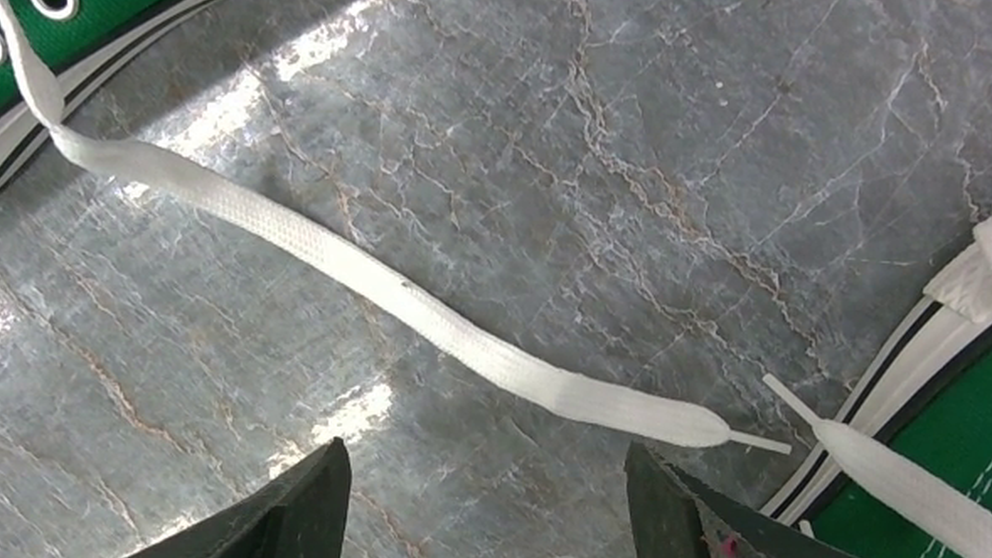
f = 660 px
Exercise: find the lateral displacement from the fingertips to the green shoe near <88, 16>. (Unit: cm) Positive means right. Answer: -7.7
How far ahead, along the approach direction, is the green shoe near <88, 16> from the gripper fingers? (Unit: cm) Answer: 5.5
